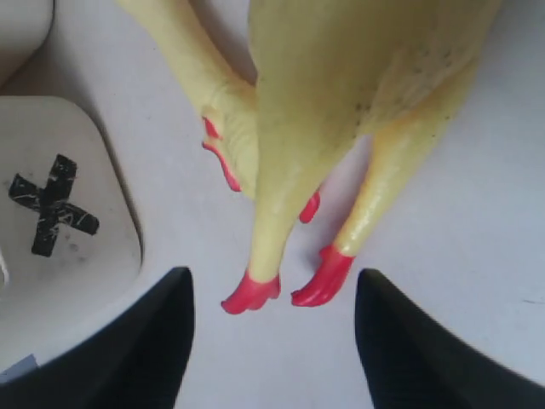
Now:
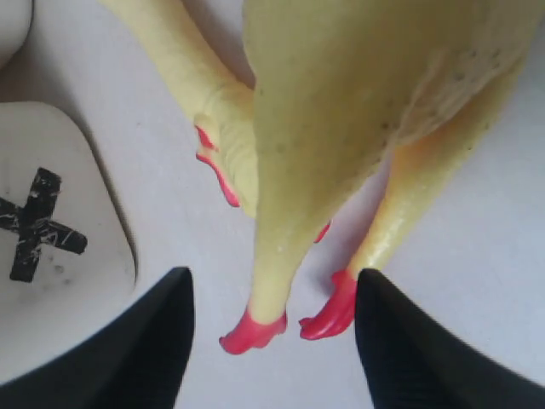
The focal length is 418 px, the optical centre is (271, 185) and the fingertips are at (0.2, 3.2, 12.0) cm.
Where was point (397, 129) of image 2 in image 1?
[368, 111]
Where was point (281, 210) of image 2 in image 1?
[277, 178]
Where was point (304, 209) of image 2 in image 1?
[296, 177]
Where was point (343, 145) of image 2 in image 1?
[325, 123]
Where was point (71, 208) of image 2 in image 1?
[85, 193]
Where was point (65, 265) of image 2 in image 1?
[79, 244]
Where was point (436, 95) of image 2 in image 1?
[399, 85]
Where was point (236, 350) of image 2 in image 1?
[235, 310]
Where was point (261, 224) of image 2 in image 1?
[260, 195]
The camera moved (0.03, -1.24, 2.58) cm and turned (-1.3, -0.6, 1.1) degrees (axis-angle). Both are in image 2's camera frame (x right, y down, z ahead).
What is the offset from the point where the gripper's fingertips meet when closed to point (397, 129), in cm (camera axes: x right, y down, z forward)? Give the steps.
In image 1: (368, 111)
Lens distortion: small
With the camera's turn undone = (368, 111) rotated by (1.3, 0.6, -1.1) degrees = (372, 99)
Parallax in y = 99 - 129 = -30 px
Pixels from centre = 99 - 185 = -86 px
Depth = (focal length * move down - pixels from centre * move ahead) / parallax = (418 * (-1.24) - (-86) * 2.58) / (-30) = (-518.32 - (-221.88)) / (-30) = -296.44 / (-30) = 9.9 cm
Right of the camera = (x - centre x) * depth / focal length = (397 - 271) * 9.9 / 418 = 3.0 cm
Down from the camera = (y - centre y) * depth / focal length = (129 - 185) * 9.9 / 418 = -1.3 cm
From the fingertips = (right, down, depth) - fingertips = (3.0, -1.3, 9.9) - (0.2, 3.2, 12.0) = (2.8, -4.5, -2.1) cm
Between the fingers? no
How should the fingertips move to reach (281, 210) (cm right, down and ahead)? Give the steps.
In image 1: (277, 178)
Lens distortion: small
With the camera's turn undone = (277, 178) rotated by (1.3, 0.6, -1.1) degrees = (281, 168)
Parallax in y = 168 - 210 = -42 px
Pixels from centre = 168 - 185 = -17 px
Depth = (focal length * move down - pixels from centre * move ahead) / parallax = (418 * (-1.24) - (-17) * 2.58) / (-42) = (-518.32 - (-43.86)) / (-42) = -474.46 / (-42) = 11.3 cm
Right of the camera = (x - centre x) * depth / focal length = (281 - 271) * 11.3 / 418 = 0.3 cm
Down from the camera = (y - centre y) * depth / focal length = (210 - 185) * 11.3 / 418 = 0.7 cm
From the fingertips = (right, down, depth) - fingertips = (0.3, 0.7, 11.3) - (0.2, 3.2, 12.0) = (0.1, -2.5, -0.7) cm
Between the fingers? no
